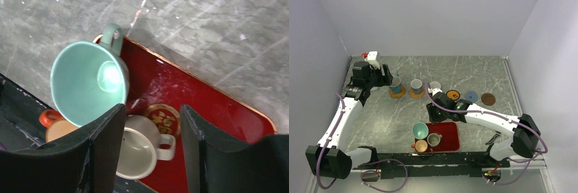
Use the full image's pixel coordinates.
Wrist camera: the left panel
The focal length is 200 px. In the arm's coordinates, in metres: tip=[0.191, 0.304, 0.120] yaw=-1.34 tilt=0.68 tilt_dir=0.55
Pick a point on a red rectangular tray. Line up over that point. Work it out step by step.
Red rectangular tray: pixel (220, 107)
Going straight down, the gripper lands at: (178, 78)
Error right in the image ≈ 0.053 m
Error up in the image ≈ -0.034 m
Image right, in the arm's axes = (cos(yaw), sin(yaw)) = (cos(-1.34), sin(-1.34)) = (0.229, -0.973)
Image up, in the arm's axes = (-sin(yaw), cos(yaw)) = (0.973, 0.229)
Move = error right × image right + error up × image up = 0.053 × (0.229, -0.973) + (-0.034) × (0.973, 0.229) = (-0.021, -0.059) m
New position = tip + move = (0.191, 0.304) + (-0.021, -0.059) = (0.170, 0.245) m
Length of the move = √((-0.021)² + (-0.059)²) = 0.063 m
Already lined up (within 0.02 m)? 0.063 ≥ 0.02, so no
